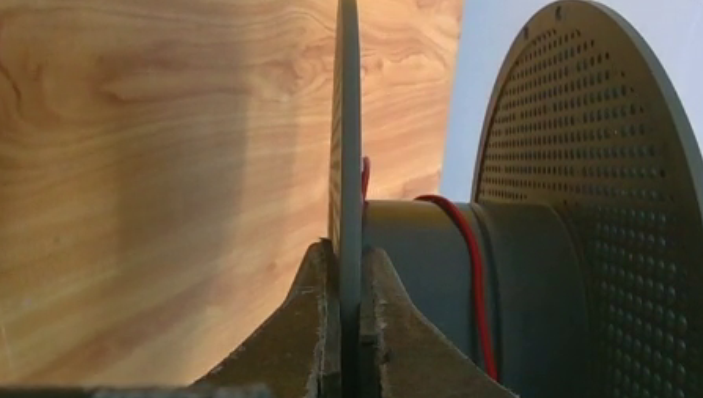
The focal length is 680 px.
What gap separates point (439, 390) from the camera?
76mm

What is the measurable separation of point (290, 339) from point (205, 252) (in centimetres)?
20.6

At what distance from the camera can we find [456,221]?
7.40 inches

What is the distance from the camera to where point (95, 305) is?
0.229m

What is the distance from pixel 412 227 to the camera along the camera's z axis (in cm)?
18.7

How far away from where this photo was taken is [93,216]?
220 millimetres

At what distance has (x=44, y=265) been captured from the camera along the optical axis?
203mm

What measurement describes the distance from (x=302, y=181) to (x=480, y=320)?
0.225m

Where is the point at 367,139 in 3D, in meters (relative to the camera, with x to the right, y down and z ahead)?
(0.011, -0.042, 0.476)

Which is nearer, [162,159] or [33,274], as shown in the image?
[33,274]

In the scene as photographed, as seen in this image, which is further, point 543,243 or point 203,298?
point 203,298

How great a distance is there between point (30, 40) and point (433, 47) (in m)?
0.470

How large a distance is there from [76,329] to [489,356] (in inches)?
5.34

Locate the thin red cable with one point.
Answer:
(478,299)

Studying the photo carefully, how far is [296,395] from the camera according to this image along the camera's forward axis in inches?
2.89

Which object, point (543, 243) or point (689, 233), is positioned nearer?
point (689, 233)

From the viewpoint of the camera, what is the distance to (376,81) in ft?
1.558

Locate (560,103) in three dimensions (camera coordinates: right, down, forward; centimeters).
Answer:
(5.7, -2.6, 18.4)
